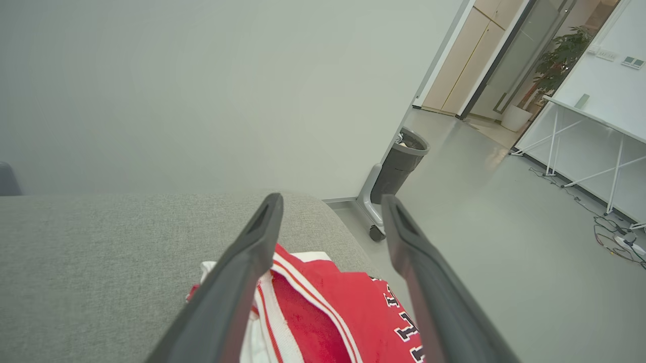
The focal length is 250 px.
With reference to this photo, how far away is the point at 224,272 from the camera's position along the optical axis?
0.233ft

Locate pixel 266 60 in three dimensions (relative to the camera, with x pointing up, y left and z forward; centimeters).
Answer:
(25.7, 12.0, 52.9)

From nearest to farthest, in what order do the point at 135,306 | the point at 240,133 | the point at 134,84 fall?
the point at 135,306 < the point at 134,84 < the point at 240,133

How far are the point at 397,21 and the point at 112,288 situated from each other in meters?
0.728

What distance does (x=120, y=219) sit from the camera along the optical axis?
27.3cm

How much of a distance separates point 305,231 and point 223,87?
0.360 metres

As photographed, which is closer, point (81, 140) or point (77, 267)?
point (77, 267)

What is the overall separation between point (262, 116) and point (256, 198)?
0.902 feet

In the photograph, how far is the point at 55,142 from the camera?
0.435 metres

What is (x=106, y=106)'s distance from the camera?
0.443 metres

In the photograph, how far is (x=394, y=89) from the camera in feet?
2.432

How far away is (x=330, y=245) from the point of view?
1.164 ft

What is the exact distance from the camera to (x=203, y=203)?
13.47 inches

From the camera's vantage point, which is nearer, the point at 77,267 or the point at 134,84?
the point at 77,267

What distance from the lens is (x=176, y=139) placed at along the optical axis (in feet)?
1.748

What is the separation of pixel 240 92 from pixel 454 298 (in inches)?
22.45

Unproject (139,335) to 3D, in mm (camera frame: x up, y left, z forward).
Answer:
(-120, 143, 187)
